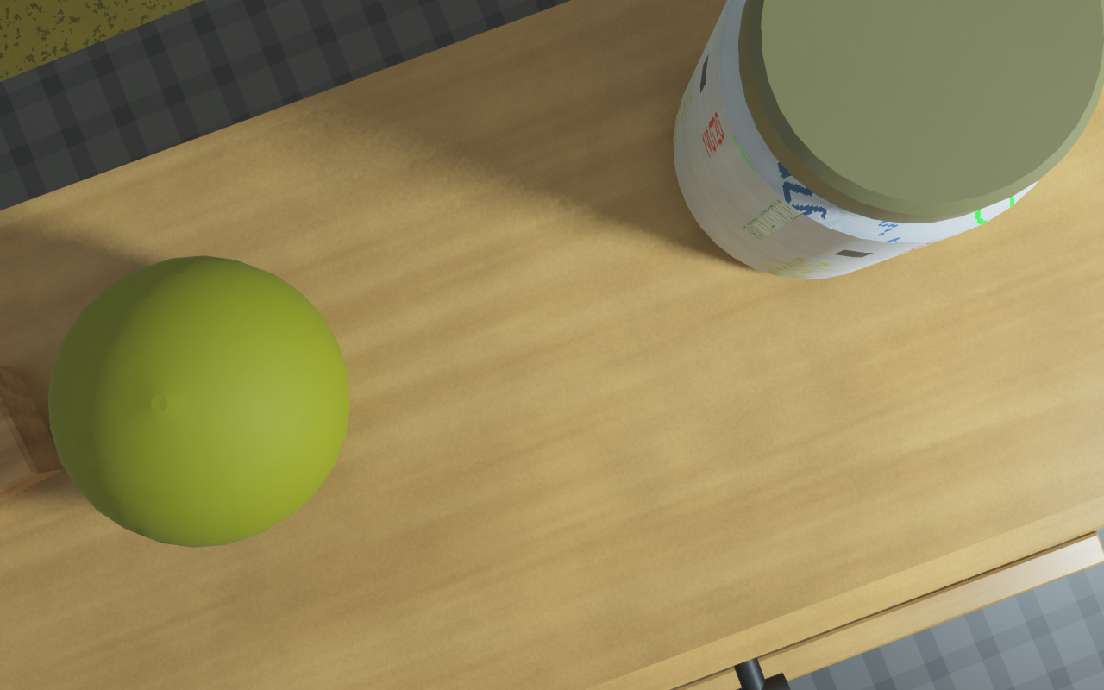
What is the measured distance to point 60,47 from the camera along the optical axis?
4.769 ft

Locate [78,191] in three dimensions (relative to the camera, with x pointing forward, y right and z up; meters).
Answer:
(0.330, -0.122, 0.040)

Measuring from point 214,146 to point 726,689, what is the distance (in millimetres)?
291

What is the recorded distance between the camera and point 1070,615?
2.112ft

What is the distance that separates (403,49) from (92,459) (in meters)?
0.42

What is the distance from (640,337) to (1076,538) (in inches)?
10.22

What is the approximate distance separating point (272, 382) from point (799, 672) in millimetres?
297

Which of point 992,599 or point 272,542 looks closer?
point 272,542

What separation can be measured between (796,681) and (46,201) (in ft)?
1.49

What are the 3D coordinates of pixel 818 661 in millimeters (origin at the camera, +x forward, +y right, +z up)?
(494, 103, -122)

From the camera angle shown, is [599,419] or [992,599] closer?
[599,419]

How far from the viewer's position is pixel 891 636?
0.49 meters

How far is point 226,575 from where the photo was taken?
1.075 ft

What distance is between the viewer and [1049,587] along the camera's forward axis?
0.64m

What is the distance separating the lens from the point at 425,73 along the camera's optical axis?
0.33m

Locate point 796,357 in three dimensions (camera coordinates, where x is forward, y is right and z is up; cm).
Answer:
(32.9, 6.3, -0.3)

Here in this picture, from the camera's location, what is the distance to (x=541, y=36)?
0.33 meters

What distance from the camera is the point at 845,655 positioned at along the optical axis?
19.46 inches

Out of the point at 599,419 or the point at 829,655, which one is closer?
the point at 599,419

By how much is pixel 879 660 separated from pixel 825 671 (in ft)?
0.09

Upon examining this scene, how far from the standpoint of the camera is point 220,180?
0.33 metres
